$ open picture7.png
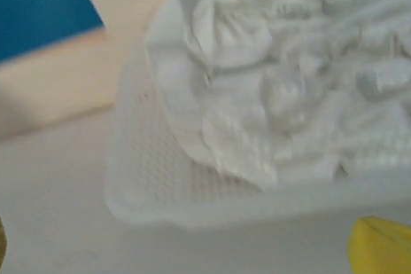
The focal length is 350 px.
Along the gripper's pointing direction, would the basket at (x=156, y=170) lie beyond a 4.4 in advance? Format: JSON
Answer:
{"result": true}
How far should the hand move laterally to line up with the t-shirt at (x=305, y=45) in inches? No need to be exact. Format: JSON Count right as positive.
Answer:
{"right_in": 6}
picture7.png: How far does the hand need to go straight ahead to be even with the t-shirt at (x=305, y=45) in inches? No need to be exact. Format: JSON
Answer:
{"result_in": 12}
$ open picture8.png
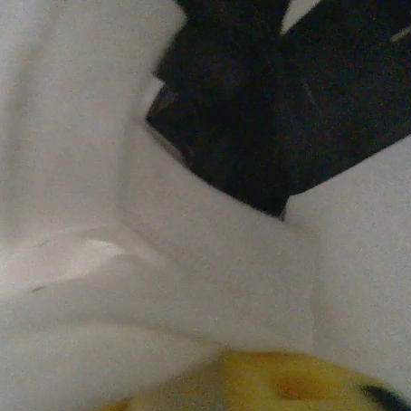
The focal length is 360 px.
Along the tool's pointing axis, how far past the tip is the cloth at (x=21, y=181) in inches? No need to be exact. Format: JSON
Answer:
{"result_in": 1}
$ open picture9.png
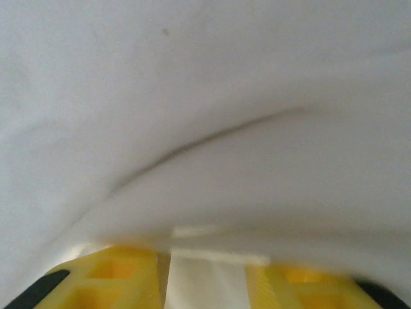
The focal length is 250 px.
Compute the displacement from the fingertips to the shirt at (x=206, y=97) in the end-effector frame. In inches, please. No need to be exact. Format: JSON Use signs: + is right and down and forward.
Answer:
{"right_in": 0, "down_in": -2, "forward_in": 1}
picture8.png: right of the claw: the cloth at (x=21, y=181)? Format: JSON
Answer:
{"result": false}
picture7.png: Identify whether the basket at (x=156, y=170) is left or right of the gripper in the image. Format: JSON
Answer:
{"result": "left"}
